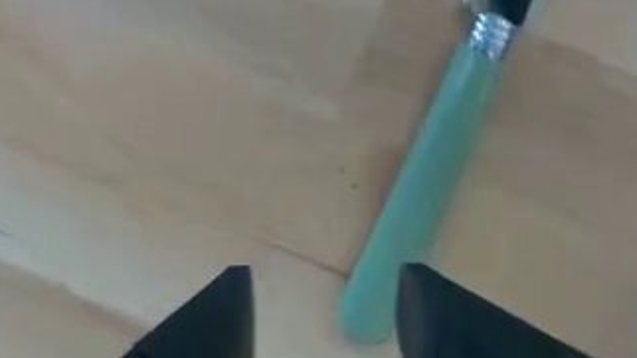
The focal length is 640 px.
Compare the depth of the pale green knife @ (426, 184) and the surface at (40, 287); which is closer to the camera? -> pale green knife @ (426, 184)
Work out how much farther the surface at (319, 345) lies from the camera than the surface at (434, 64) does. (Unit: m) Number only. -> 0.033
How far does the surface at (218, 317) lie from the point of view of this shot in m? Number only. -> 0.083
